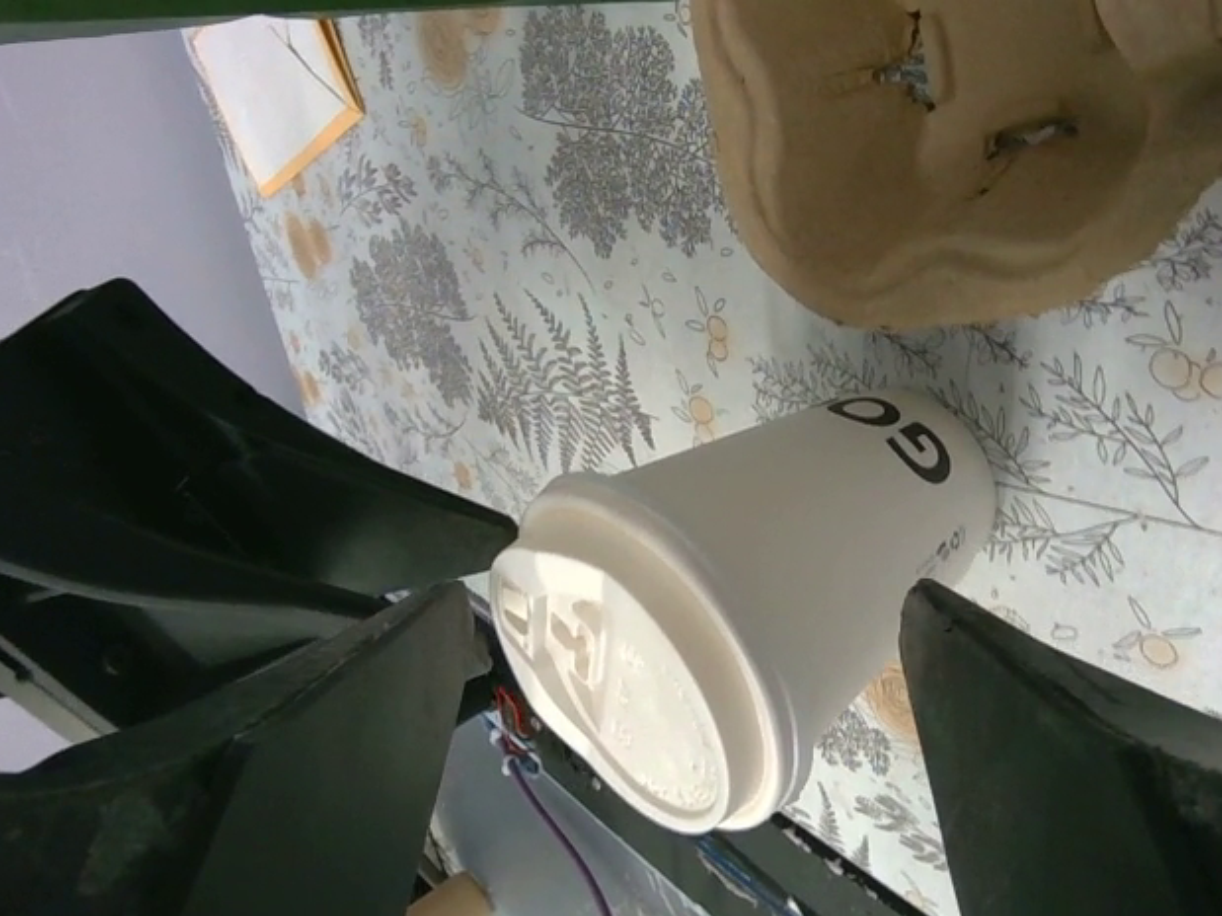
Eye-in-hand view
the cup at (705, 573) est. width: 7.5 centimeters
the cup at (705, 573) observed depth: 16.8 centimeters
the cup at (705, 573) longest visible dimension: 12.0 centimeters
